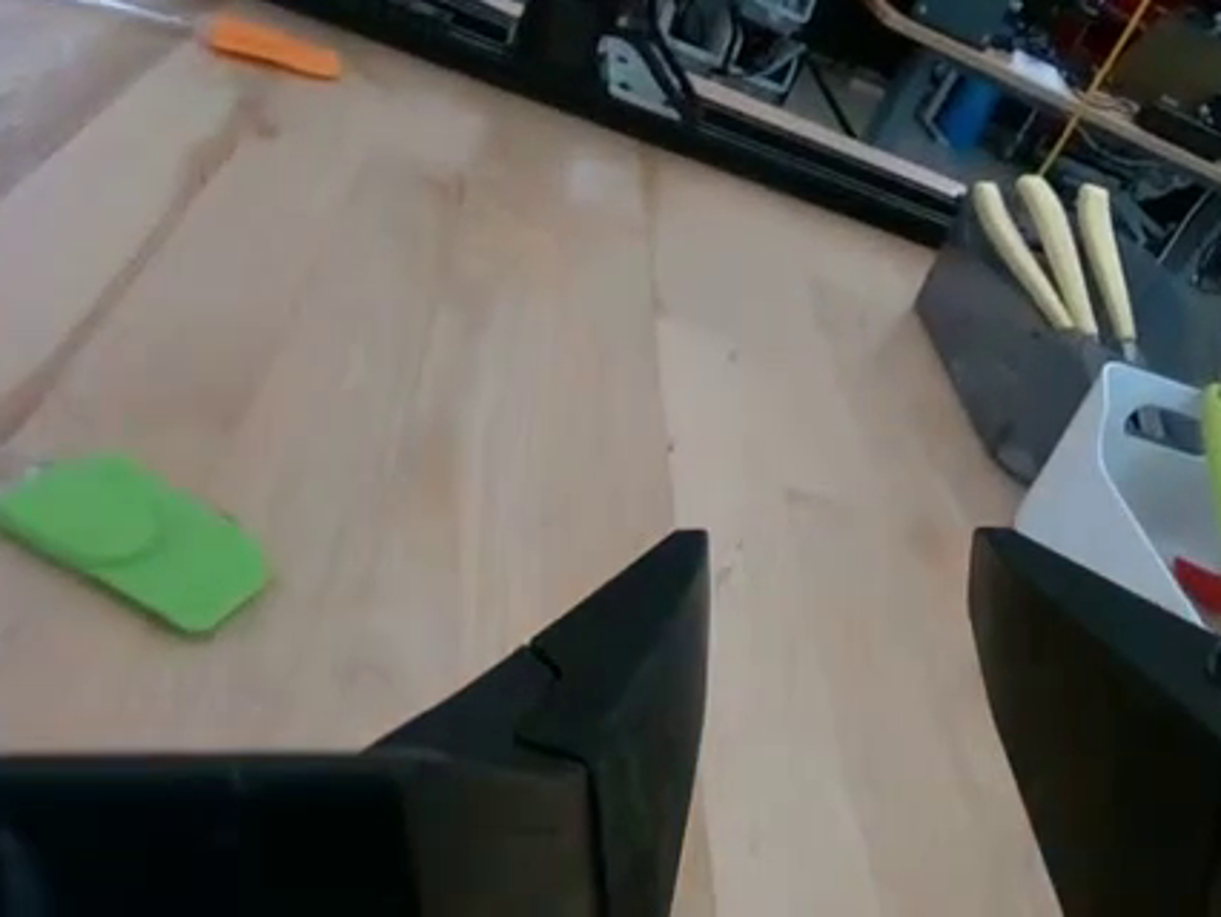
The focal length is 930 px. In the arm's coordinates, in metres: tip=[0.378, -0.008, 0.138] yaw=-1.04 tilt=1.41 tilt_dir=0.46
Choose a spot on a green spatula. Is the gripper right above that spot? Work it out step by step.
Green spatula: at (90, 511)
Where the gripper would land: below the picture
Error right in the picture: about -0.134 m
Error up in the picture: about 0.098 m
Picture right, in the arm's axes = (cos(yaw), sin(yaw)) = (cos(-1.04), sin(-1.04)) = (0.506, -0.862)
Picture up, in the arm's axes = (-sin(yaw), cos(yaw)) = (0.862, 0.506)
Move = error right * picture right + error up * picture up = -0.134 * (0.506, -0.862) + 0.098 * (0.862, 0.506) = (0.017, 0.165) m
Goal = tip + move = (0.378, -0.008) + (0.017, 0.165) = (0.395, 0.157) m
Distance to move = sqrt(0.017^2 + 0.165^2) = 0.166 m
Lined up (within 0.02 m)? 0.166 >= 0.02, so no
